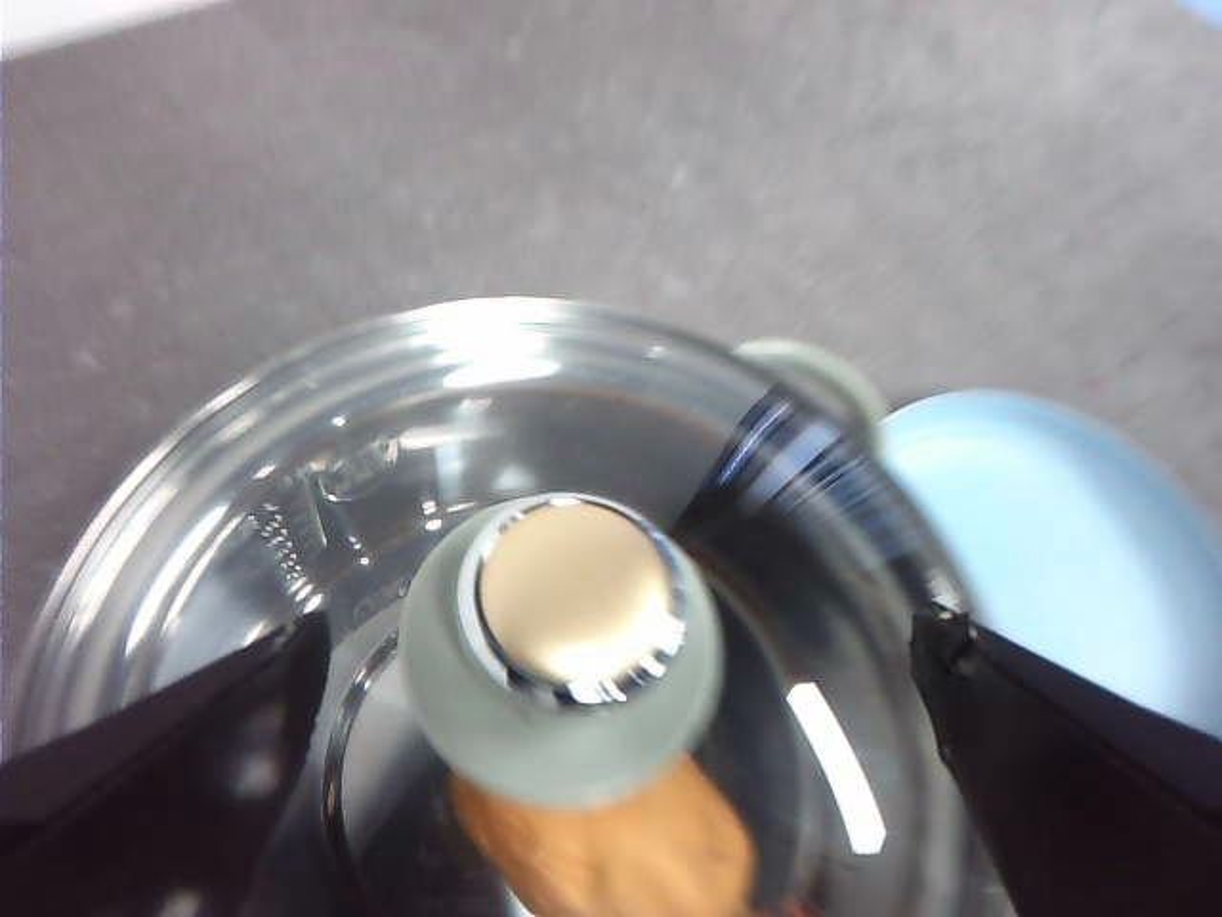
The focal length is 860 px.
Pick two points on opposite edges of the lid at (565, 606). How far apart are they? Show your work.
Real size ≈ 23.9 cm
Edges: (44, 606), (927, 606)
Apparent size = 927 - 44 = 883 px
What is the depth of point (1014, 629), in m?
0.400
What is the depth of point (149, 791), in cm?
8.9
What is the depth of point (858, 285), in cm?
51.1
